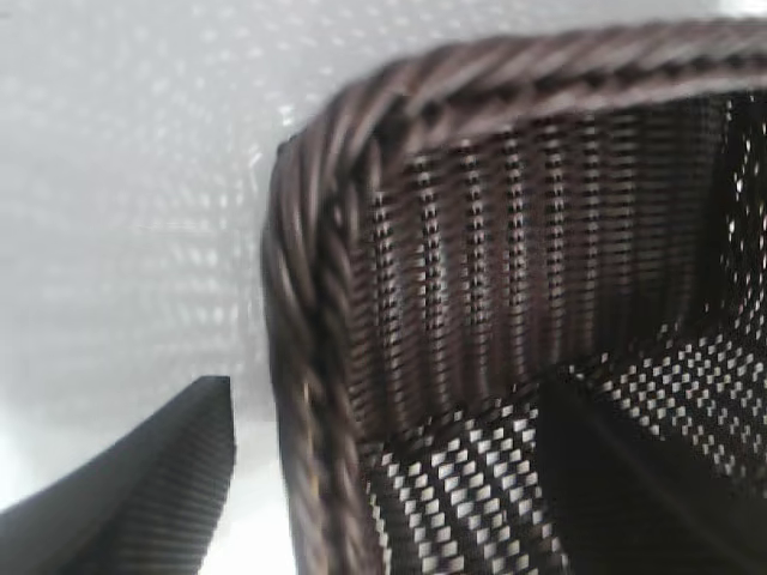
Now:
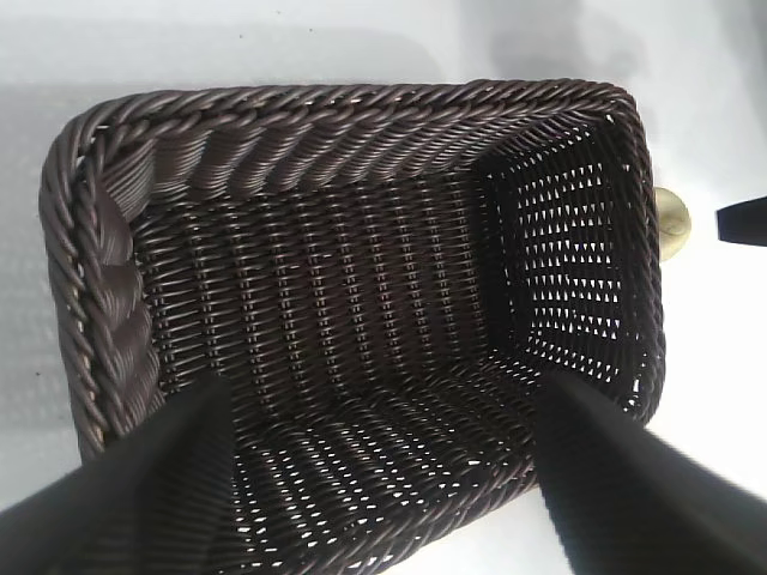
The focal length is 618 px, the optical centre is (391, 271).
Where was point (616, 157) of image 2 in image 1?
out of view
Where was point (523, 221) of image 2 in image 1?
out of view
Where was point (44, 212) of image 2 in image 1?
[275, 275]
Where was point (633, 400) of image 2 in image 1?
out of view
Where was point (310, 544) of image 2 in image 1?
out of view
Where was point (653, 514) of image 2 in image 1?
on the gripper
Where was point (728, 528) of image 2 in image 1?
on the gripper
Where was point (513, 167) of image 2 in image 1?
out of view
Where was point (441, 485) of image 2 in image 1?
hidden
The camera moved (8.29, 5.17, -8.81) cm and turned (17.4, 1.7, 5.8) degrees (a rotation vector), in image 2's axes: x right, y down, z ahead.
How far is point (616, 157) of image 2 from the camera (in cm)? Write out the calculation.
Match in image 1: out of view, so can't triangulate
Depth by eye ≈ 31.6 cm
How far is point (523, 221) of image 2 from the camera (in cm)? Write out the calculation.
Match in image 1: out of view, so can't triangulate
Depth by eye ≈ 37.0 cm
